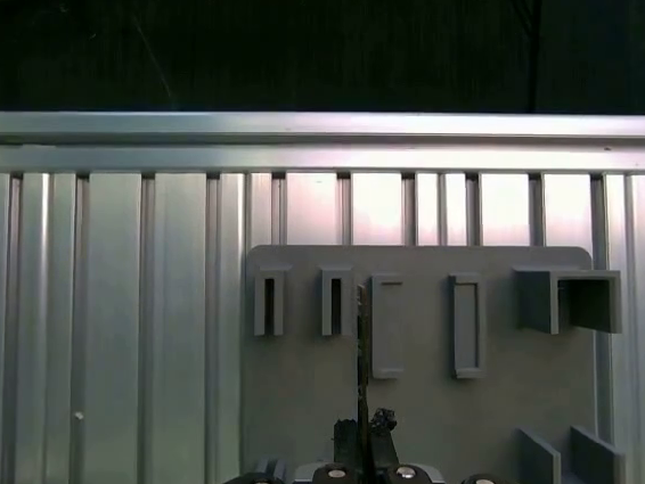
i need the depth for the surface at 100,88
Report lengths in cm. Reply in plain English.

Looks like 109.6cm.

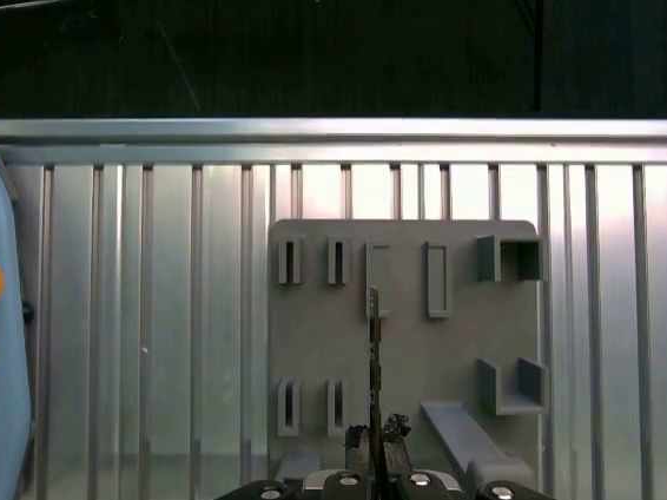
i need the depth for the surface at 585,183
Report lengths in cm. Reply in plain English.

Looks like 37.3cm.

